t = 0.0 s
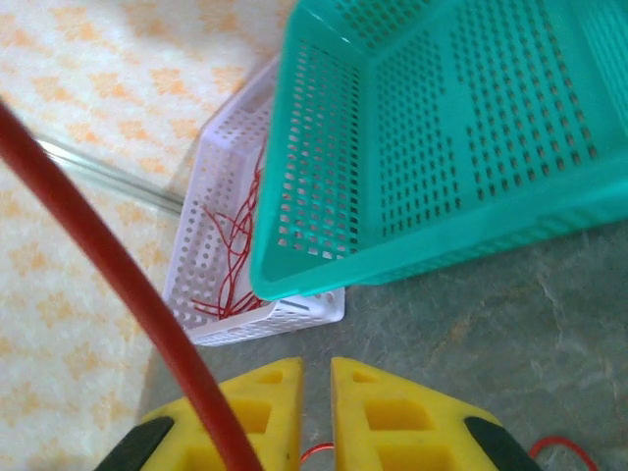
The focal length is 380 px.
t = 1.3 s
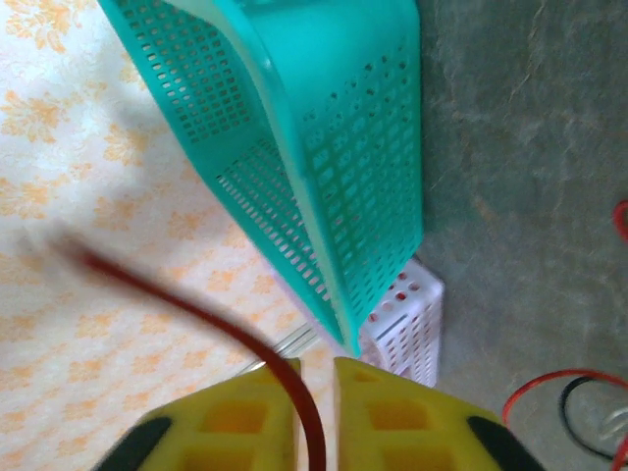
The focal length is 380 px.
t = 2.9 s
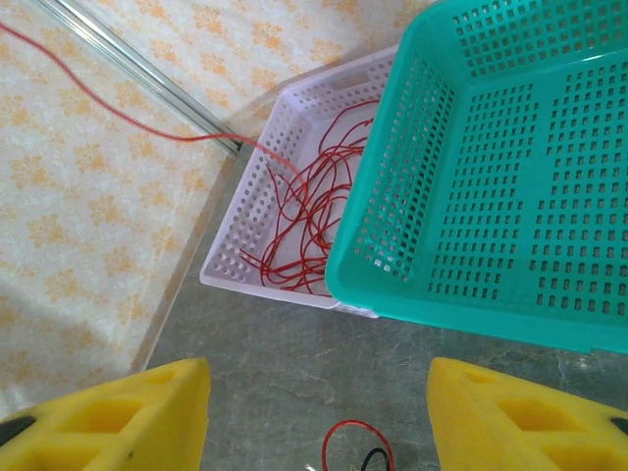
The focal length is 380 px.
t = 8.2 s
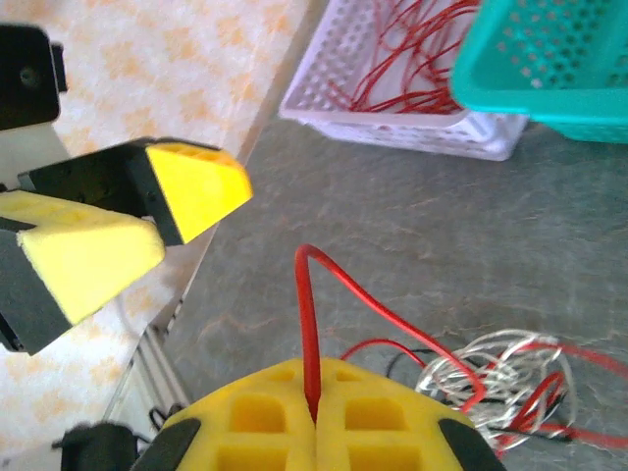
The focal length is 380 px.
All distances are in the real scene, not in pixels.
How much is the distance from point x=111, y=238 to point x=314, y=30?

It comes to 0.616 m.

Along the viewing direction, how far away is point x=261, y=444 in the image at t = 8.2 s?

0.058 m, roughly.

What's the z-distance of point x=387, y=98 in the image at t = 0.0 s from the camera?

Approximately 0.407 m.

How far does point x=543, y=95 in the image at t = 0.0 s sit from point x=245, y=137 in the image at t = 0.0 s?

approx 0.428 m

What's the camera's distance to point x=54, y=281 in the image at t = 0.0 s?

Point x=54, y=281 in the image at t = 0.0 s sits about 0.640 m away.

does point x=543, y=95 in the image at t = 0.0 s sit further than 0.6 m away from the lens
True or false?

false

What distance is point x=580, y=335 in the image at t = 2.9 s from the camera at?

Close to 0.205 m.

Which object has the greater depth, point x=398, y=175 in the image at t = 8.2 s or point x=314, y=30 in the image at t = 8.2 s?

Looks like point x=314, y=30 in the image at t = 8.2 s.

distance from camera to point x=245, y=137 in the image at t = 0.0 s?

That's 0.598 m.

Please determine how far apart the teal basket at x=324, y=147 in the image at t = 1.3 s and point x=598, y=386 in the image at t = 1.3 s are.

About 0.232 m, straight-line.

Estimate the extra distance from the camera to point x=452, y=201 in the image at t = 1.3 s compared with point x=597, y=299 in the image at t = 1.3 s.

Roughly 0.057 m farther from the camera.

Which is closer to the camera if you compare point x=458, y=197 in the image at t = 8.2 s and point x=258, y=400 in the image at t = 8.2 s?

Point x=258, y=400 in the image at t = 8.2 s, it seems.

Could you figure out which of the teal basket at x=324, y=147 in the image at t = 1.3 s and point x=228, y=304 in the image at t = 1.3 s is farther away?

Point x=228, y=304 in the image at t = 1.3 s.

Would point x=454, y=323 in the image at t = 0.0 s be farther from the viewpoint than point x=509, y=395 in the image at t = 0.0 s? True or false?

true

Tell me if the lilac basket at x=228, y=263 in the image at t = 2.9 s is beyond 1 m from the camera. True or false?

false

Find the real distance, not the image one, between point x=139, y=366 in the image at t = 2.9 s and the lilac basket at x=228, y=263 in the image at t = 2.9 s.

About 0.353 m apart.

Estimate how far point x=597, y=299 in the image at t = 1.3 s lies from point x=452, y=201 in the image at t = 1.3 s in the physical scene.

Estimated: 0.098 m.

